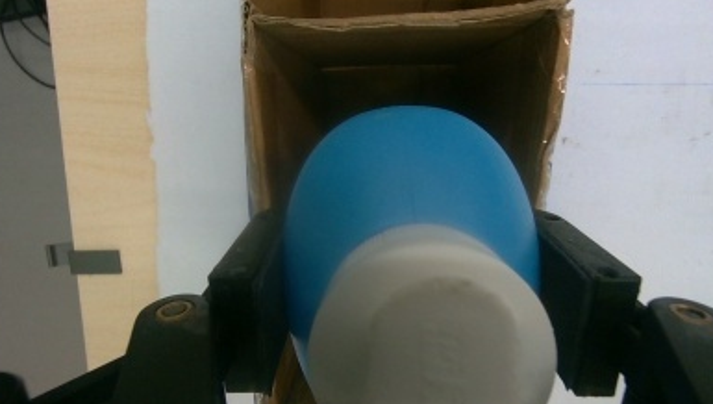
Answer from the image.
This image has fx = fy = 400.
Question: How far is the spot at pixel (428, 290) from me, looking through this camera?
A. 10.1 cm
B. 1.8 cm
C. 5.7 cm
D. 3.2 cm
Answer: C. 5.7 cm

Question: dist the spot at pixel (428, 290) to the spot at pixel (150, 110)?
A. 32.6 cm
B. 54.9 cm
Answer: A. 32.6 cm

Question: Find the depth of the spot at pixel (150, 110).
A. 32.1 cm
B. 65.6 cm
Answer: A. 32.1 cm

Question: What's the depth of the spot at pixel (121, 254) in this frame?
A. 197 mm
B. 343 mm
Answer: B. 343 mm

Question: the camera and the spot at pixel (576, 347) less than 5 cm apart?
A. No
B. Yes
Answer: A. No

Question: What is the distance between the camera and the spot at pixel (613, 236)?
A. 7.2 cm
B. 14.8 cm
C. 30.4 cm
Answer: C. 30.4 cm

